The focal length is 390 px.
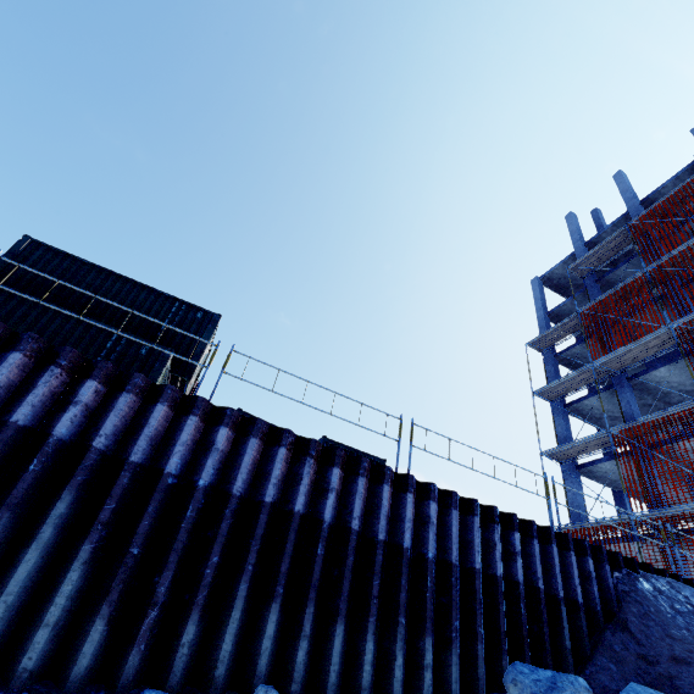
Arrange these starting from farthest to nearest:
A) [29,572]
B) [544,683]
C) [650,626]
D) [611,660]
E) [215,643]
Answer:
[650,626], [611,660], [544,683], [215,643], [29,572]

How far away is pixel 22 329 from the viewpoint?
887 cm

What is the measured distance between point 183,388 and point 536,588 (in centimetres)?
1045

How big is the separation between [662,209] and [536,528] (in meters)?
23.2

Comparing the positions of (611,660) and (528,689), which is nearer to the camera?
(528,689)

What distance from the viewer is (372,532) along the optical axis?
254 inches

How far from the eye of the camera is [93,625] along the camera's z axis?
4349mm

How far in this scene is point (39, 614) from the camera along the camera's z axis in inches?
167

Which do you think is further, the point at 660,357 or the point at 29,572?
the point at 660,357

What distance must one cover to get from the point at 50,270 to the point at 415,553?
1233 cm

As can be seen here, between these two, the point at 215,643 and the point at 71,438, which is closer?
the point at 215,643

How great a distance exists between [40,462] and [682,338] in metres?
24.7

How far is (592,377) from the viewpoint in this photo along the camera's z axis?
2255cm

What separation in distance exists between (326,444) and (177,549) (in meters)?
7.89

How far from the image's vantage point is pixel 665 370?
67.7 feet

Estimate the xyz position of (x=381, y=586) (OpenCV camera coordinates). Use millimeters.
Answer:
(526, 3751, 6099)

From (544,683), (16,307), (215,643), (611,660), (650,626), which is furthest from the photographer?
(16,307)

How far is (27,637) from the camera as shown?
13.5 feet

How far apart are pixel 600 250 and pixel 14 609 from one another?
30107mm

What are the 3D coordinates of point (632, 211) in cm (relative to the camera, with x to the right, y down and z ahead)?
(1866, -883, 2604)

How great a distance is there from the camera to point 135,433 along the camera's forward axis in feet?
18.3

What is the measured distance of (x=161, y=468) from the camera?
18.0 ft

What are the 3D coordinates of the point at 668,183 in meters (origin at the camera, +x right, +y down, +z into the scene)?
(20.06, -10.16, 24.86)
